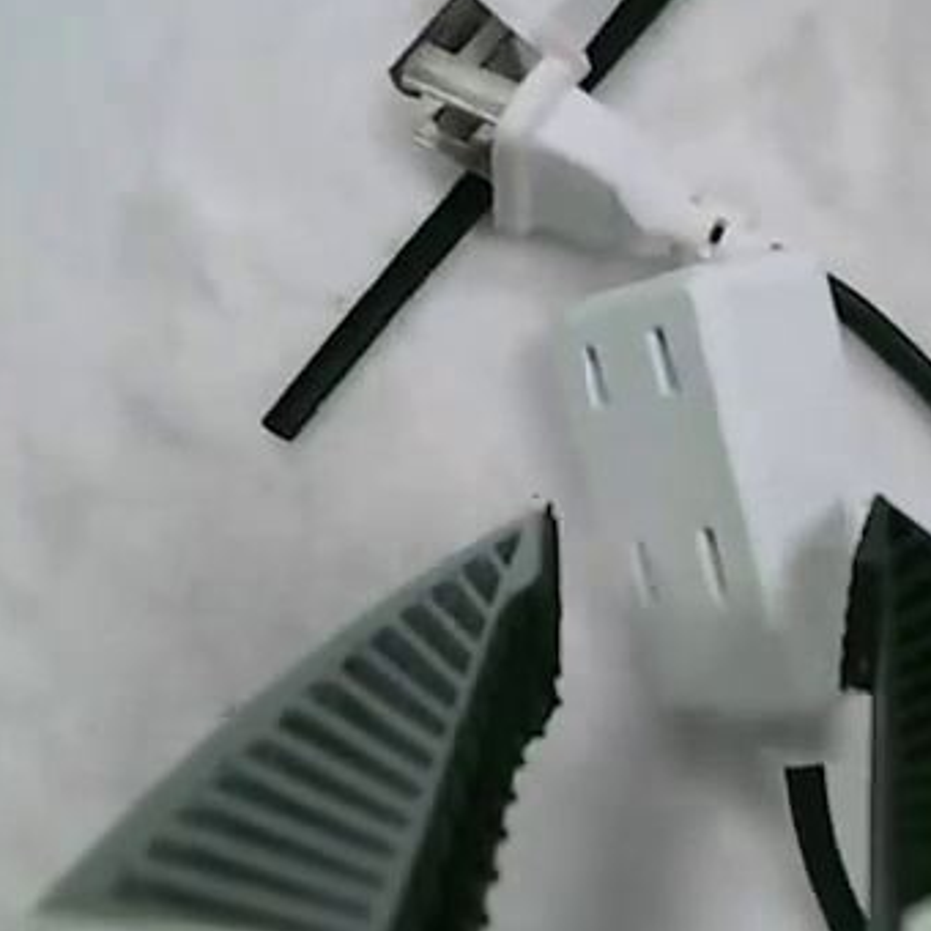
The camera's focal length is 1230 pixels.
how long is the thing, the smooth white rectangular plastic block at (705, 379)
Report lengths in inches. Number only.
2.1
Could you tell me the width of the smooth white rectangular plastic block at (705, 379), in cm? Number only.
3.2
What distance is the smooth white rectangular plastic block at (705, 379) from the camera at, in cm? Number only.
13.8
